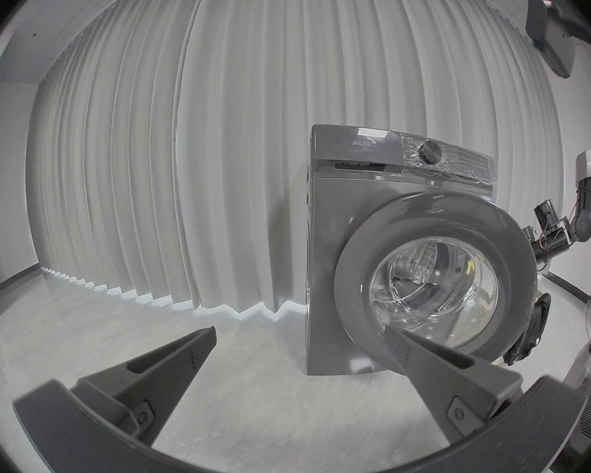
Measure the machine located at (352, 252) to the spot at pixel (254, 294), straight line.
A) 14.6 in
B) 20.9 in
C) 29.8 in
-> C
Let me know the depth of the machine located at (352, 252).
A) 3.7 in
B) 7.7 in
C) 1.8 in
D) 16.3 in
-> D
Based on this photo, what's the distance between the spot at pixel (277, 174) and the spot at pixel (171, 194)?
A) 22.8 in
B) 15.5 in
-> A
what is distance between the spot at pixel (404, 383) and the spot at pixel (169, 130)
A) 124.8 in
B) 31.4 in
C) 62.6 in
-> C
